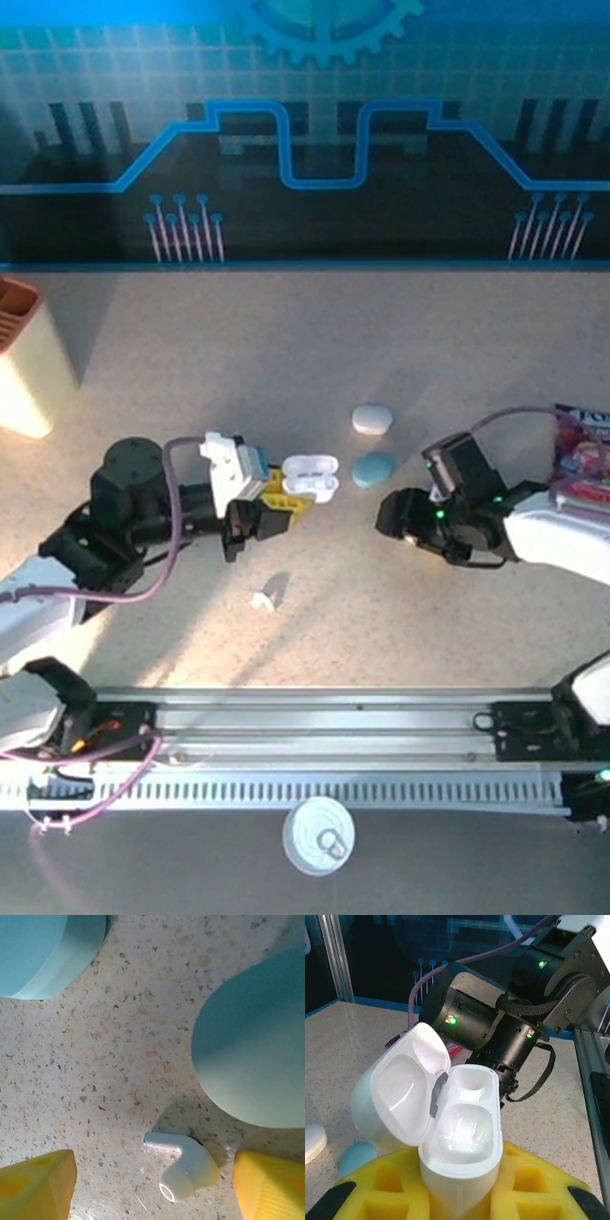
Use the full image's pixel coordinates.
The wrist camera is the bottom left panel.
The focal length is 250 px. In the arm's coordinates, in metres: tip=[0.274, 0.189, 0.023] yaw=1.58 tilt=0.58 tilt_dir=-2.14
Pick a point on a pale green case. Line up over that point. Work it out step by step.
Pale green case: pixel (277, 1042)
Spot straight below the gripper: (165, 1151)
Gap right in the picture: about 0.038 m
Gap up in the picture: about 0.047 m
Picture right, in the arm's axes = (cos(yaw), sin(yaw)) = (cos(1.58), sin(1.58)) = (-0.009, 1.000)
Picture up, in the arm's axes = (-sin(yaw), cos(yaw)) = (-1.000, -0.009)
Move = gap right * picture right + gap up * picture up = 0.038 * (-0.009, 1.000) + 0.047 * (-1.000, -0.009) = (-0.047, 0.038) m
Goal = tip + move = (0.274, 0.189) + (-0.047, 0.038) = (0.227, 0.227) m
Distance to move = sqrt((-0.047)^2 + 0.038^2) = 0.060 m
Lined up already (within 0.02 m)? 0.060 >= 0.02, so no
